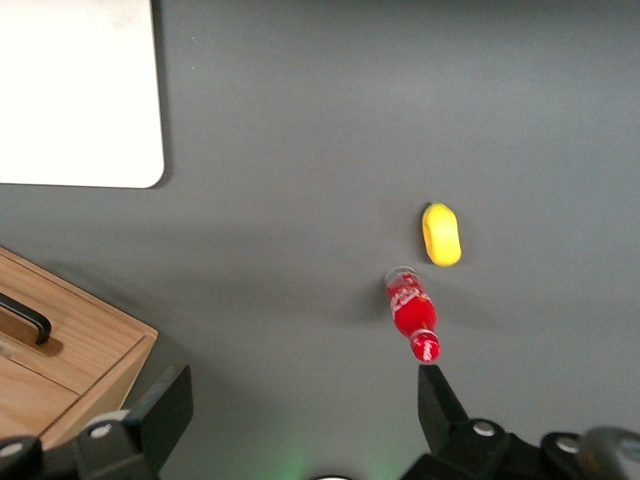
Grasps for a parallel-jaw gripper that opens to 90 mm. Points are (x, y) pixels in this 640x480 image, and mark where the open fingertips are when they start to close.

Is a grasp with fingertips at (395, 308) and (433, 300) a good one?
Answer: No

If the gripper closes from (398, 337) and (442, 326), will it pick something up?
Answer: Yes

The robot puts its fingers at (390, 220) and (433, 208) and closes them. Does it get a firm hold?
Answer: No

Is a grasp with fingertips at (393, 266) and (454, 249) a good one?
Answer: No

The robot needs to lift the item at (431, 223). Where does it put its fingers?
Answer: [[417, 237], [461, 229]]

